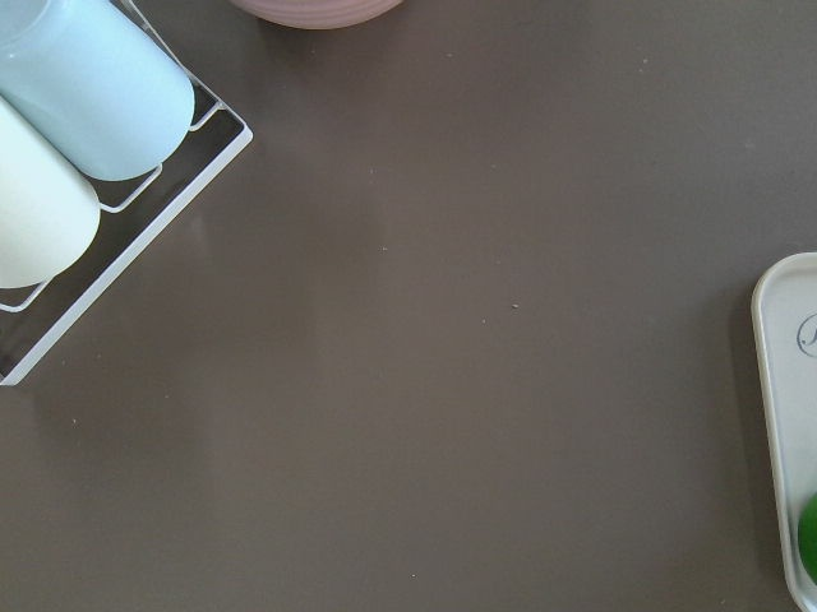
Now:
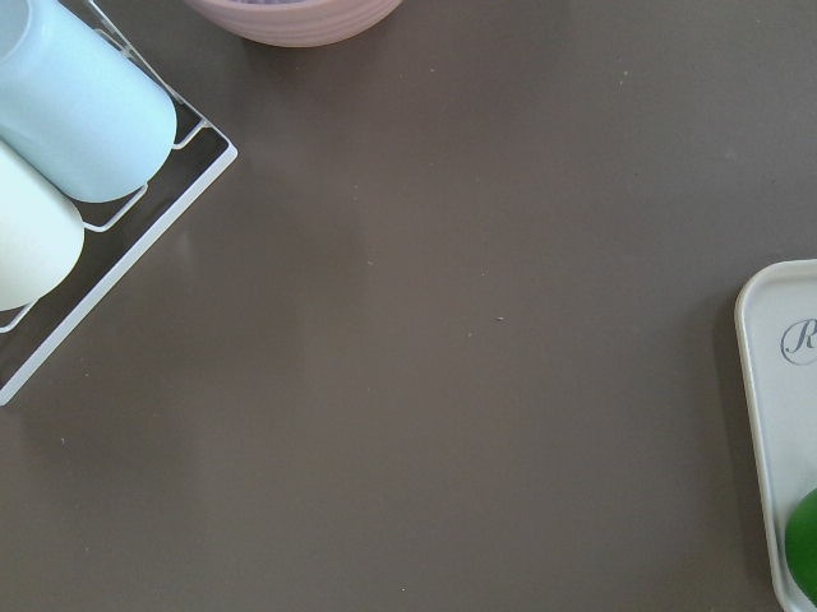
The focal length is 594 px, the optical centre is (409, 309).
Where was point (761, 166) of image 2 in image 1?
[781, 157]
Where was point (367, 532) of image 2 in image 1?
[377, 517]
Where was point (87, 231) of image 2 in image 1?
[102, 211]
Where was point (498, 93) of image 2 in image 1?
[516, 79]
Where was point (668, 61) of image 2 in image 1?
[688, 50]
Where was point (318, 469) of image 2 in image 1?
[330, 454]
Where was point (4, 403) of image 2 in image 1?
[16, 383]
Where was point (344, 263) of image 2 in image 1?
[358, 248]
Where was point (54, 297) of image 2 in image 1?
[66, 277]
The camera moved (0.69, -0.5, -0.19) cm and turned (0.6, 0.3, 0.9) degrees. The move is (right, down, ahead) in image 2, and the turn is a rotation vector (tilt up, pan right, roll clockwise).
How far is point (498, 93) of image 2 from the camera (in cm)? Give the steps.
Match in image 1: (516, 79)
Lens distortion: small
With the camera's turn undone = (516, 79) rotated by (-0.6, -0.3, -0.9) degrees = (509, 85)
Parallax in x = 509 - 498 = 11 px
Pixels from centre = 509 - 409 = 100 px
Depth = (focal length × move right - pixels from centre × move ahead) / parallax = (594 × 0.69 - 100 × (-0.19)) / 11 = (409.86 - (-19)) / 11 = 428.86 / 11 = 39.0 cm
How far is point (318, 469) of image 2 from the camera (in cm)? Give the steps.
Match in image 1: (330, 454)
Lens distortion: small
With the camera's turn undone = (330, 454) rotated by (-0.6, -0.3, -0.9) degrees = (329, 462)
Parallax in x = 329 - 318 = 11 px
Pixels from centre = 329 - 409 = -80 px
Depth = (focal length × move right - pixels from centre × move ahead) / parallax = (594 × 0.69 - (-80) × (-0.19)) / 11 = (409.86 - 15.2) / 11 = 394.66 / 11 = 35.9 cm
